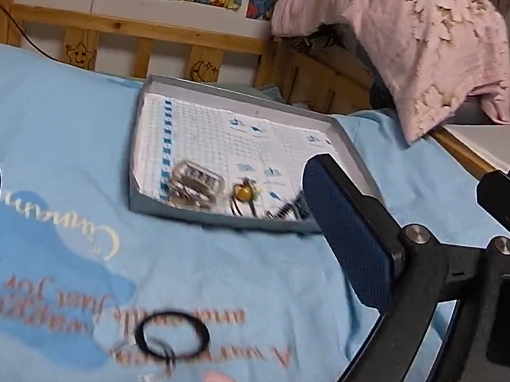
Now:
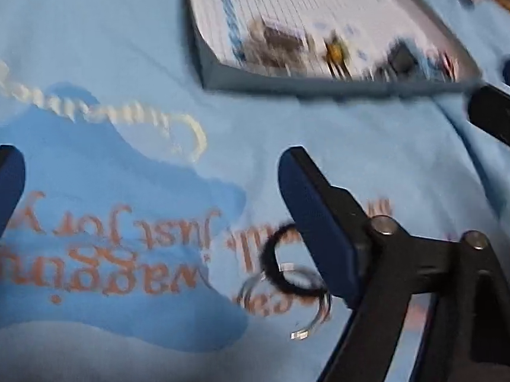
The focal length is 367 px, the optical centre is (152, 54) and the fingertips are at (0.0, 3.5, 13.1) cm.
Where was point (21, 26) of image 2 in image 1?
[3, 141]
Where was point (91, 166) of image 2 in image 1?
[33, 249]
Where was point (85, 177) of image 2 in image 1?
[28, 256]
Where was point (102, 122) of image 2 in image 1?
[47, 222]
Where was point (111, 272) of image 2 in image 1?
[31, 312]
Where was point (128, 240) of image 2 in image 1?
[48, 298]
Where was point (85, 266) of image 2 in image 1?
[17, 306]
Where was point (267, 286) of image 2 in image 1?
[134, 348]
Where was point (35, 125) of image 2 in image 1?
[2, 215]
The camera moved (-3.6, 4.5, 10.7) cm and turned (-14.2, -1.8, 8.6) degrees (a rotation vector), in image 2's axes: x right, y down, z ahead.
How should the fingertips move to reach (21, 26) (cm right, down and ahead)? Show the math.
In image 1: (3, 141)
Lens distortion: too large to triangulate
Depth by eye ≈ 26.4 cm
Right of the camera ≈ -9.9 cm
Down from the camera ≈ -2.1 cm
From the fingertips = (right, down, depth) - fingertips = (-9.9, -2.1, 26.4) - (0.0, 3.5, 13.1) = (-9.9, -5.6, 13.3) cm
Would closing now pinch that exact spot? no
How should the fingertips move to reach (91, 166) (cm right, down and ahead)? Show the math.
In image 1: (33, 249)
Lens distortion: too large to triangulate
Depth by eye ≈ 19.5 cm
Right of the camera ≈ -3.4 cm
Down from the camera ≈ 6.2 cm
From the fingertips = (right, down, depth) - fingertips = (-3.4, 6.2, 19.5) - (0.0, 3.5, 13.1) = (-3.4, 2.7, 6.4) cm
Would closing now pinch that exact spot? no
